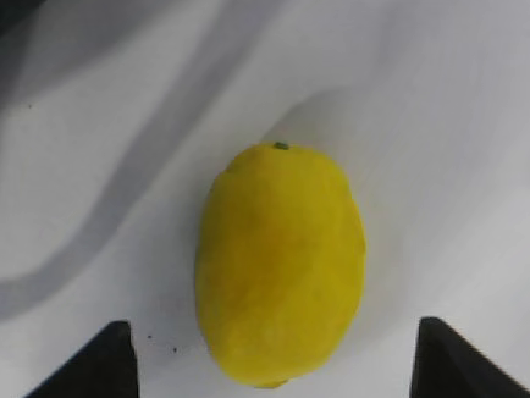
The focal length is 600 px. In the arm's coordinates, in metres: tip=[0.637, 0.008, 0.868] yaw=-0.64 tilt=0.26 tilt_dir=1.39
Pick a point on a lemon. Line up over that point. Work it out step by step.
Lemon: at (280, 264)
Where the gripper would land: (285, 298)
Gap right in the image: about -0.002 m
Gap up in the image: about 0.010 m
Image right, in the arm's axes = (cos(yaw), sin(yaw)) = (cos(-0.64), sin(-0.64)) = (0.802, -0.597)
Image up, in the arm's axes = (-sin(yaw), cos(yaw)) = (0.597, 0.802)
Move = gap right * image right + gap up * image up = -0.002 * (0.802, -0.597) + 0.010 * (0.597, 0.802) = (0.004, 0.009) m
New position = tip + move = (0.637, 0.008) + (0.004, 0.009) = (0.641, 0.017) m
Length of the move = sqrt(0.004^2 + 0.009^2) = 0.010 m
Lined up to begin with (within 0.02 m)? 0.010 < 0.02, so yes
